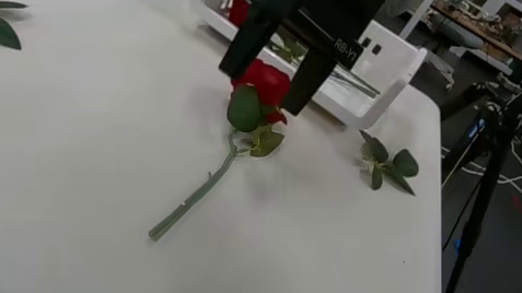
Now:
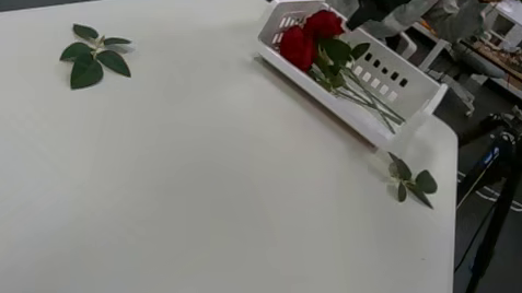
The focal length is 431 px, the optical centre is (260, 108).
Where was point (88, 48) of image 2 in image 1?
out of view
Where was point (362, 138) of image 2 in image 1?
[329, 115]
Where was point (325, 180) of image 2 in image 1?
[280, 170]
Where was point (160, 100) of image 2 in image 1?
[60, 77]
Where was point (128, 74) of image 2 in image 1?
[18, 47]
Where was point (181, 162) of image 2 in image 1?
[77, 157]
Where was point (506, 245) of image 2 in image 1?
[490, 219]
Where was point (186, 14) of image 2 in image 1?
out of view
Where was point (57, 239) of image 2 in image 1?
out of view
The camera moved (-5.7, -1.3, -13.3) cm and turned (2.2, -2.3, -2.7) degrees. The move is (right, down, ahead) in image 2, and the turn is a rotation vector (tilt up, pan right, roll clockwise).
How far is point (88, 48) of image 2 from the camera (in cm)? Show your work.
In image 1: out of view, so can't triangulate
Depth by eye ≈ 61.2 cm
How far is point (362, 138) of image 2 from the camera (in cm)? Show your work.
In image 1: (329, 115)
Lens distortion: small
Corrected for the turn = (329, 115) rotated by (-2.2, 2.3, 2.7) degrees = (346, 135)
Shift in x = 346 − 362 = -16 px
Pixels from centre = 346 − 260 = 86 px
Depth = (focal length × move right − pixels from centre × move ahead) ÷ shift = (431 × (-5.7) − 86 × (-13.3)) ÷ (-16) = (-2456.7 − (-1143.8)) ÷ (-16) = -1312.9 ÷ (-16) = 82.1 cm
